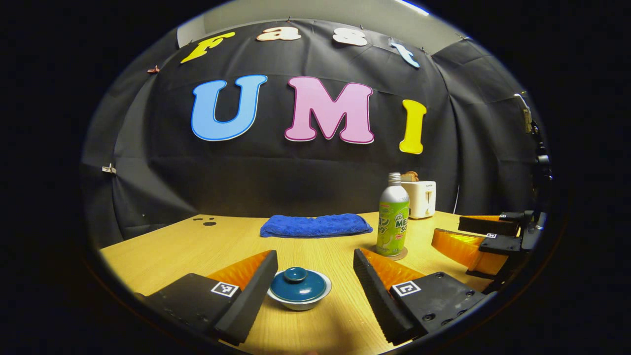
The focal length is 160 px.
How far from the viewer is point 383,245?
288 mm

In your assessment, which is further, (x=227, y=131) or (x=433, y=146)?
(x=433, y=146)

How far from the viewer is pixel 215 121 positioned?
492 mm

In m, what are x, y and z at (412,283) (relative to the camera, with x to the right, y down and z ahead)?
(0.056, 0.069, 0.062)

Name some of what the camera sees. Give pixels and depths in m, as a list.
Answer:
- dark blue knobbed lid (297,285): 0.137 m
- folded blue towel (315,226): 0.509 m
- bottle (393,217): 0.275 m
- table (197,246): 0.297 m

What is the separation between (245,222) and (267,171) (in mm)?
256

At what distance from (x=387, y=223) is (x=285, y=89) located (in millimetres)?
633

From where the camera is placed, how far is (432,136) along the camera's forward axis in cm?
65.6

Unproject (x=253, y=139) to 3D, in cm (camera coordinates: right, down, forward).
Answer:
(-25.2, -18.1, 56.4)

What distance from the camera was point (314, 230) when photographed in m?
0.475

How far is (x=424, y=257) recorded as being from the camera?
245 mm

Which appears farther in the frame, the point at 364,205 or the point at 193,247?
the point at 364,205

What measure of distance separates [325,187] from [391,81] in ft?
2.290

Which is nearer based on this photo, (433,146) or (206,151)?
(206,151)

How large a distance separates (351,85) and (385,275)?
0.747 meters

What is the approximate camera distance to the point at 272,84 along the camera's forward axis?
0.519 meters

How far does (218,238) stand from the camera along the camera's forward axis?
1.294 ft

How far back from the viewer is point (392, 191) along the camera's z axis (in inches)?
11.19
